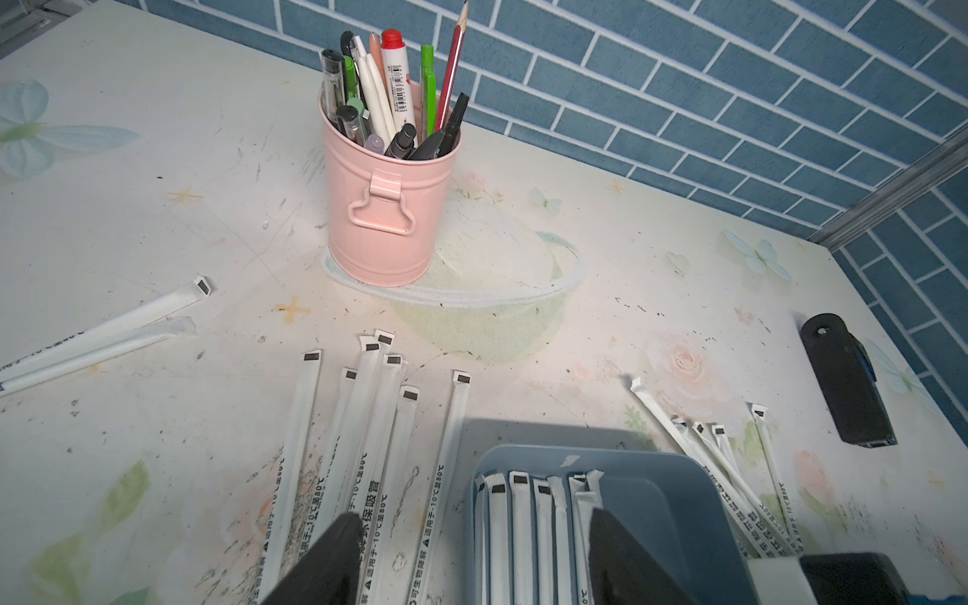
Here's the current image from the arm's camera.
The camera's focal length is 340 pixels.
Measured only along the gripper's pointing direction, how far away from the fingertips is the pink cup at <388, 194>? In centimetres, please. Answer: Roughly 16 cm ahead of the tips.
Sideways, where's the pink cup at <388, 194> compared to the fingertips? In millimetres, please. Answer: 54 mm left, more or less.
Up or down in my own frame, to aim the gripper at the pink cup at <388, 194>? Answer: It's up in the gripper's frame.
